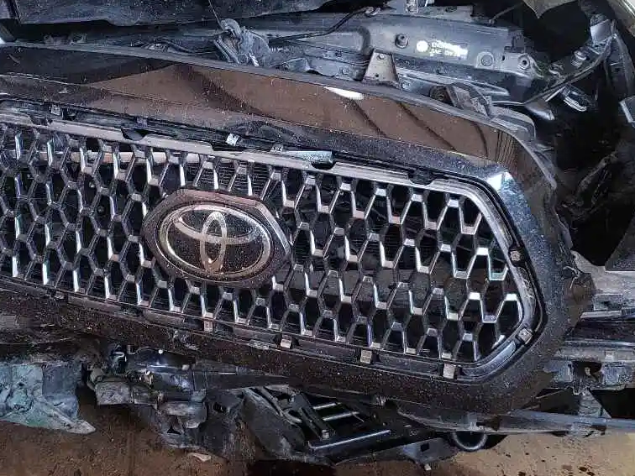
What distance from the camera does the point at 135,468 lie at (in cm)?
241

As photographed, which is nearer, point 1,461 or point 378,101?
point 378,101

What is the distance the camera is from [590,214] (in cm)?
202

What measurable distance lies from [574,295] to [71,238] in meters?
0.82

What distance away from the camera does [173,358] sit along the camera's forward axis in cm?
171

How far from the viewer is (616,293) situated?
1696mm

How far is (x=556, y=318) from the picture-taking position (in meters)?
1.53

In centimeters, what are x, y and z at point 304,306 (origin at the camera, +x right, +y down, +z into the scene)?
(-2, 11, 157)

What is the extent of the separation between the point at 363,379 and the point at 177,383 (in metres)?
0.37

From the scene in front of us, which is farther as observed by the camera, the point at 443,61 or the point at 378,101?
the point at 443,61

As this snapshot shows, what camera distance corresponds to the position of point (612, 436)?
2.62m

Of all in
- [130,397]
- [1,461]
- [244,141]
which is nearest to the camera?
[244,141]

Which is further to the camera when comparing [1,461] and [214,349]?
[1,461]

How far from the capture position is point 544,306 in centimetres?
152

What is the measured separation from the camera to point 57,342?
178 cm

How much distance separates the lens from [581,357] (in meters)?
1.62

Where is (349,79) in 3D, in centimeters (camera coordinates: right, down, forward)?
(6, -30, 183)

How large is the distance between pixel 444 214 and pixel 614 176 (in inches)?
28.1

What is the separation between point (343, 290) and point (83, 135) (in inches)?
19.0

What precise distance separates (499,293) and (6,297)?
83 centimetres

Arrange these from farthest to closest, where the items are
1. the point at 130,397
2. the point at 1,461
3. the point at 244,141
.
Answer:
the point at 1,461 → the point at 130,397 → the point at 244,141

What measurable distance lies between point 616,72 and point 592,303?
0.75m

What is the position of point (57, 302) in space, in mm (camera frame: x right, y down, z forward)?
(-439, 109, 1636)
